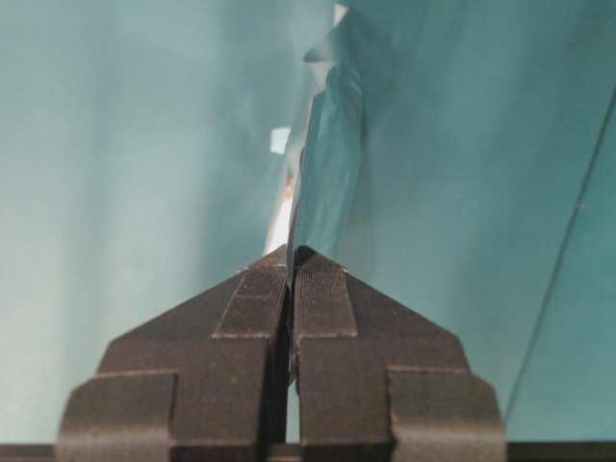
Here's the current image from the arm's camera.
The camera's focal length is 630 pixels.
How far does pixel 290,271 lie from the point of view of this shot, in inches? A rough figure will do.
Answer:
5 inches.
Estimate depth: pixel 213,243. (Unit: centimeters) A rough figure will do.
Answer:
31 centimeters.
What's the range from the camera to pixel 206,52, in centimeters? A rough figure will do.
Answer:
27 centimeters.
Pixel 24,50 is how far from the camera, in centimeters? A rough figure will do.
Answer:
27 centimeters.
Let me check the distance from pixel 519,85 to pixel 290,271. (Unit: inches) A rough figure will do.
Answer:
8 inches.
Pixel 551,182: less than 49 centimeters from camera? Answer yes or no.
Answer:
Yes.
